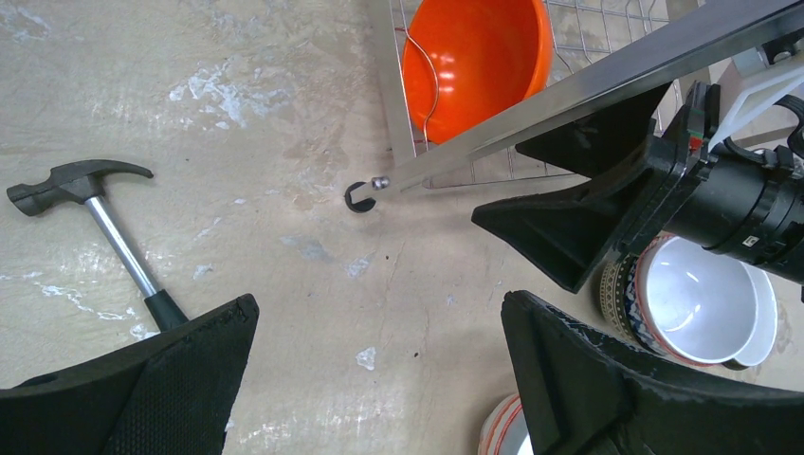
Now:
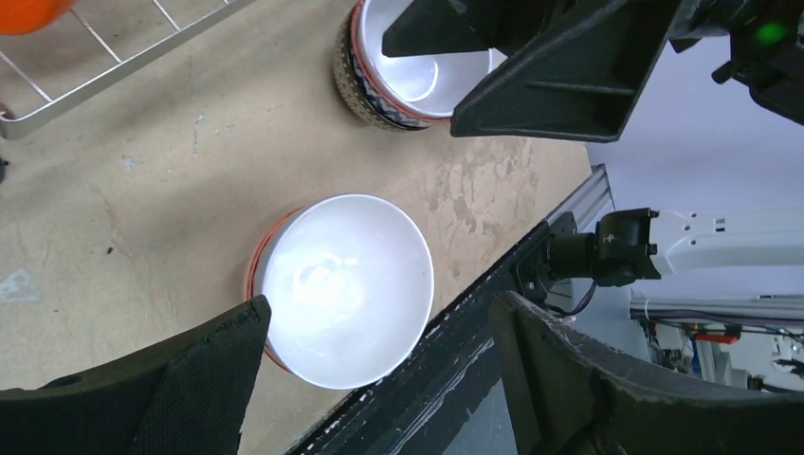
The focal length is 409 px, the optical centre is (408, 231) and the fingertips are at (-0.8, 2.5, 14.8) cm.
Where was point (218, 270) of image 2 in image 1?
[466, 398]
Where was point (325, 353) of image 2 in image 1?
out of view
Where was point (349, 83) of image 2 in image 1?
[615, 299]
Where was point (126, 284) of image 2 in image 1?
[413, 382]
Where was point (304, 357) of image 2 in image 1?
out of view
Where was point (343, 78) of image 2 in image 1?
[611, 292]
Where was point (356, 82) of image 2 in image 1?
[622, 301]
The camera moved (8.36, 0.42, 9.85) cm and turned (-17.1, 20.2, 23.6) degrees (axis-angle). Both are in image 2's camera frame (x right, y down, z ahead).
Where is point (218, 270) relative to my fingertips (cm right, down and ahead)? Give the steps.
In image 1: (466, 398)
Lens distortion: small
Without the rotation = (466, 398) rotated by (17.1, -20.2, -23.6) degrees = (358, 264)
Shift in x = 358 - 218 = 140 px
Pixels from centre = 358 - 408 = -50 px
Depth = (focal length · move right - pixels from centre · move ahead) / shift = (409 · 8.36 - (-50) · 9.85) / 140 = (3419.24 - (-492.5)) / 140 = 3911.74 / 140 = 27.9 cm
Right of the camera = (x - centre x) · depth / focal length = (218 - 408) · 27.9 / 409 = -13.0 cm
Down from the camera = (y - centre y) · depth / focal length = (270 - 231) · 27.9 / 409 = 2.7 cm
From the fingertips = (right, down, depth) - fingertips = (-13.0, 2.7, 27.9) - (-0.8, 2.5, 14.8) = (-12.2, 0.2, 13.1) cm
Between the fingers? no
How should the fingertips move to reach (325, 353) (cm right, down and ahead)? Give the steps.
In image 1: out of view, so can't triangulate
Estimated depth ≈ 26.9 cm
Right of the camera = (x - centre x) · depth / focal length = (325 - 408) · 26.9 / 409 = -5.5 cm
Down from the camera = (y - centre y) · depth / focal length = (353 - 231) · 26.9 / 409 = 8.0 cm
From the fingertips = (right, down, depth) - fingertips = (-5.5, 8.0, 26.9) - (-0.8, 2.5, 14.8) = (-4.7, 5.5, 12.1) cm
Between the fingers? no
